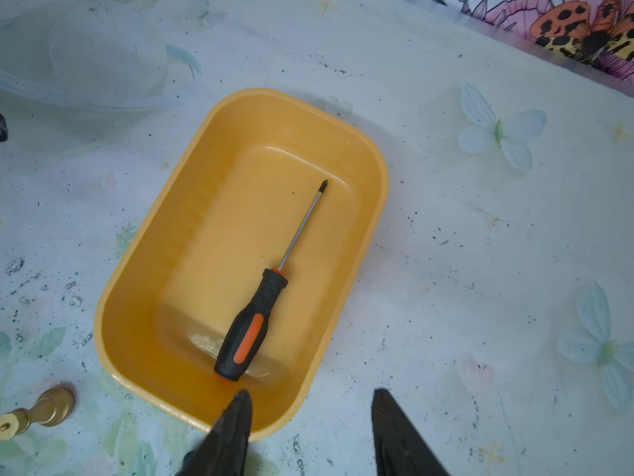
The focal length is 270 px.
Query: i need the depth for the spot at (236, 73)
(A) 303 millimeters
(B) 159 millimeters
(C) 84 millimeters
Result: (A) 303 millimeters
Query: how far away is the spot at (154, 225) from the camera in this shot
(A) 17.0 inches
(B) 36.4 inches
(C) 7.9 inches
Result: (C) 7.9 inches
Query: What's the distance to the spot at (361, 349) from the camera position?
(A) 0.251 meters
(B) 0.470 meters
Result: (A) 0.251 meters
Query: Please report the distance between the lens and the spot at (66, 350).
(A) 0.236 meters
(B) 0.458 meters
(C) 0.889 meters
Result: (A) 0.236 meters
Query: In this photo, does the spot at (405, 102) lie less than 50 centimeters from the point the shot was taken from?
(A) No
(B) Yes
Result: (B) Yes
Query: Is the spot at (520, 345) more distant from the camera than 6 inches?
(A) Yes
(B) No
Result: (A) Yes
